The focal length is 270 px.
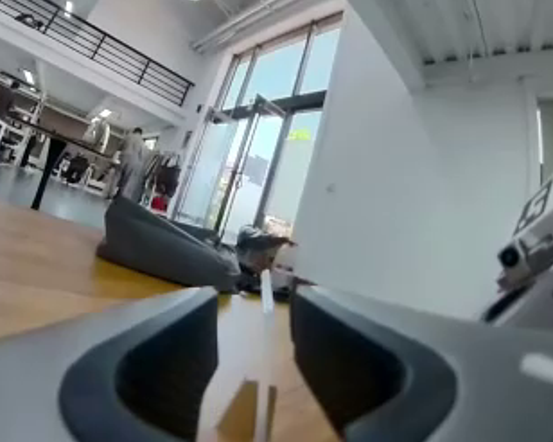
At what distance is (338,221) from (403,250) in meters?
0.740

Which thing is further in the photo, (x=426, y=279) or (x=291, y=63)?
(x=291, y=63)

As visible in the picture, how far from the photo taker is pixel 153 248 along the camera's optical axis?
52.0 centimetres

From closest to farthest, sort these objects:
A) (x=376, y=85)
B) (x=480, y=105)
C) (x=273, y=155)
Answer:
(x=480, y=105), (x=376, y=85), (x=273, y=155)

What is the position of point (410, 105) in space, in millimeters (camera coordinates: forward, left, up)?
(2499, -1417, 1136)

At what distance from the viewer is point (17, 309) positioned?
225 mm

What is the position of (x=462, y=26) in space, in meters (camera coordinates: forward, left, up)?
(1.656, -1.618, 1.512)

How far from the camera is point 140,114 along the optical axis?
18.312ft

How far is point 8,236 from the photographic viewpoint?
36.6 centimetres

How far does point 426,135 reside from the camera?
7.765ft

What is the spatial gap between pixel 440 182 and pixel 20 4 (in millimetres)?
7455

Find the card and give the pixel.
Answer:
(266,313)

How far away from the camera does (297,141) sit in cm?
389.1

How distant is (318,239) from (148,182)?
3.942 meters

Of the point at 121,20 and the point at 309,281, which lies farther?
the point at 121,20

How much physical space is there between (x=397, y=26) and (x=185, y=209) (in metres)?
4.458

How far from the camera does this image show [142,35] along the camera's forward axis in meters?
4.692

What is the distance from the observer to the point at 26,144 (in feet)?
13.214
